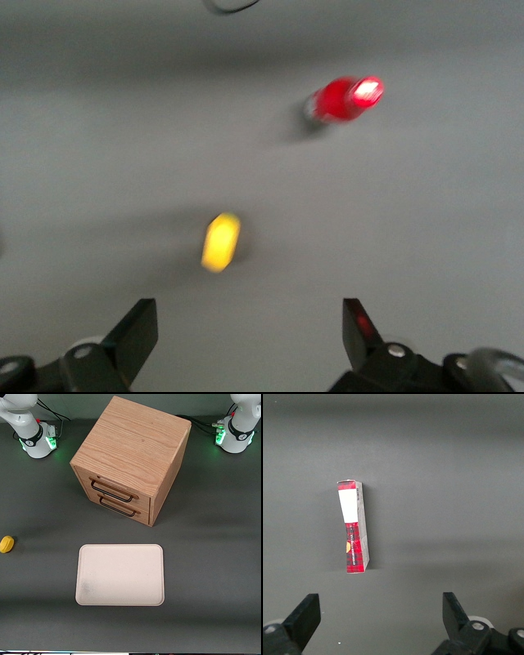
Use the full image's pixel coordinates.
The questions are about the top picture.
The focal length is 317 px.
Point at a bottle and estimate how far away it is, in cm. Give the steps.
Pixel: (340, 100)
Endpoints: (336, 79), (350, 120)
Apparent span = √((350 - 336)² + (120 - 79)²) = 43 px
True span ≈ 4.7 cm
Depth = focal length · true span / apparent span = 317 · 4.7 / 43 = 34.6 cm
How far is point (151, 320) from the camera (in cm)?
13.9
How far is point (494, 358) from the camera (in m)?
0.155
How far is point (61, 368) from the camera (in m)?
0.094
